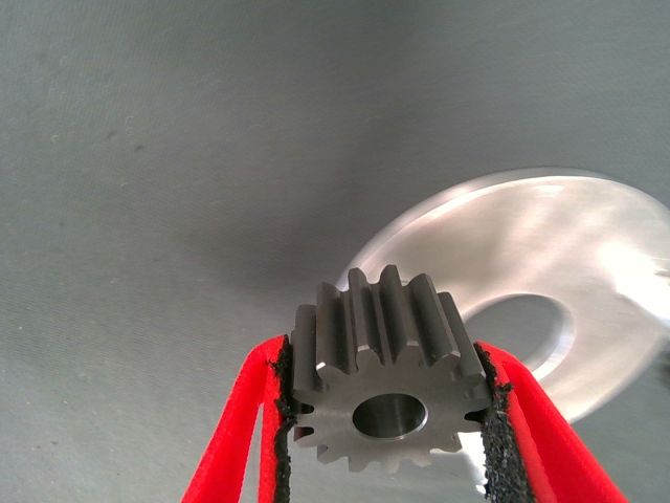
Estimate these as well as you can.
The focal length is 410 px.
Operator: camera to the held gear at (385, 386) distance pls
No need to be exact.
Robot: 77 millimetres
Operator: whats closer to the camera point (37, 467) or point (151, 346)
Robot: point (151, 346)
Operator: distance camera point (564, 121)
No need to be exact.
Robot: 116 millimetres
Operator: Range to point (288, 421)? No need to be exact.
Robot: 77 millimetres
Operator: How far back from the lens is point (412, 203)? No need to be exact.
Robot: 124 millimetres
Operator: which is deeper point (310, 220) or point (266, 26)
Robot: point (310, 220)
Operator: Kindly provide the distance between the held gear at (385, 386) and point (266, 26). No need to be exact.
Robot: 85 millimetres
Operator: Based on this photo, what's the distance between point (151, 346) and point (288, 421)? No need to be exact.
Robot: 87 millimetres
